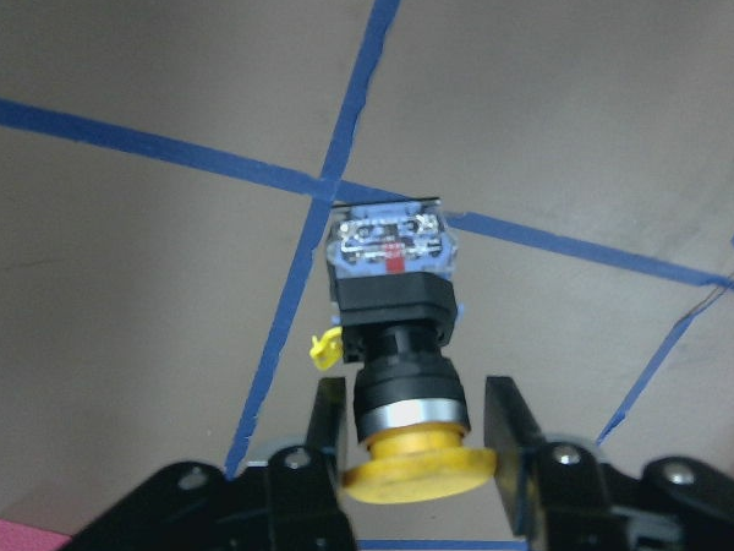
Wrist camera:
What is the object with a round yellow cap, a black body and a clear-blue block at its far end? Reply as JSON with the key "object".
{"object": "push-button switch"}
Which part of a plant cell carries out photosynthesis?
Photosynthesis takes place in the chloroplasts.
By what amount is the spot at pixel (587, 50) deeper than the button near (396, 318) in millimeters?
Approximately 99 mm.
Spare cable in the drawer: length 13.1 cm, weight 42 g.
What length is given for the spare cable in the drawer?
13.1 cm
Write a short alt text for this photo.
A push-button switch seen between two dark gripper fingers above a taped surface.
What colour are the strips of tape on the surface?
The strips of tape are blue.
